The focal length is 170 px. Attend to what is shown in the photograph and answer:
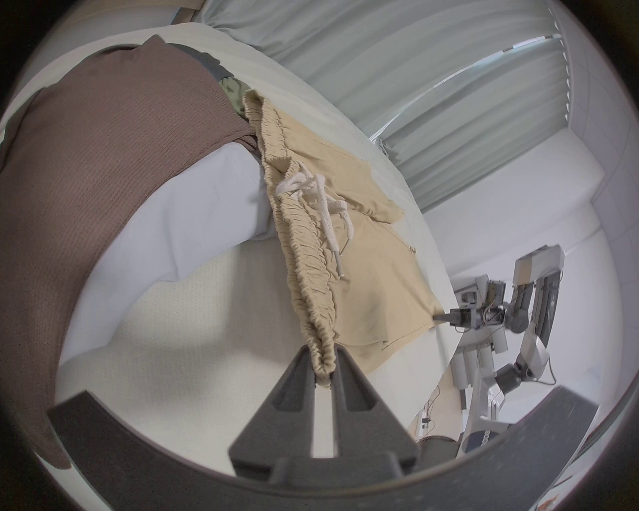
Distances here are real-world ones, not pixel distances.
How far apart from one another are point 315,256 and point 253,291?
6.1 centimetres

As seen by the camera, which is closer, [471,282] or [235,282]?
[235,282]

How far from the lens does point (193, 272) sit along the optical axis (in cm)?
10.6

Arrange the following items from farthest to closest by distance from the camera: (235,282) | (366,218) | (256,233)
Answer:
(366,218) → (256,233) → (235,282)

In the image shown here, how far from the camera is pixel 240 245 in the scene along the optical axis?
0.142 m

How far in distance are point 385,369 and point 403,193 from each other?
0.985 meters

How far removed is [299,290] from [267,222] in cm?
8.8

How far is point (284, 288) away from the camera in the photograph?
0.510 ft

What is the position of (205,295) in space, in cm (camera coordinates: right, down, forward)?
(-8.0, 2.8, 10.6)

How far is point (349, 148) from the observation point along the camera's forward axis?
1.701ft

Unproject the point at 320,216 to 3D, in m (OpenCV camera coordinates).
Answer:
(0.001, -0.032, 0.138)

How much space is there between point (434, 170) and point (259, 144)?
1959 mm

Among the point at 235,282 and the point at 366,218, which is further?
the point at 366,218

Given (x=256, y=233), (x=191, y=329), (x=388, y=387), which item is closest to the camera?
(x=191, y=329)

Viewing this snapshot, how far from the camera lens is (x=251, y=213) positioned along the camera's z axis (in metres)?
0.145

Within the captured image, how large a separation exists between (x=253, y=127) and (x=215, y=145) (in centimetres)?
6.7

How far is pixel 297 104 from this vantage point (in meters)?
0.396

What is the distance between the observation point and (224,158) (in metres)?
0.127

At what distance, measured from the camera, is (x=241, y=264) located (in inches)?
5.34

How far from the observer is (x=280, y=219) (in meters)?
0.123

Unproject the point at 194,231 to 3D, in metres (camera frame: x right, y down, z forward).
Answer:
(-0.085, -0.017, 0.100)

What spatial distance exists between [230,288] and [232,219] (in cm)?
5.5
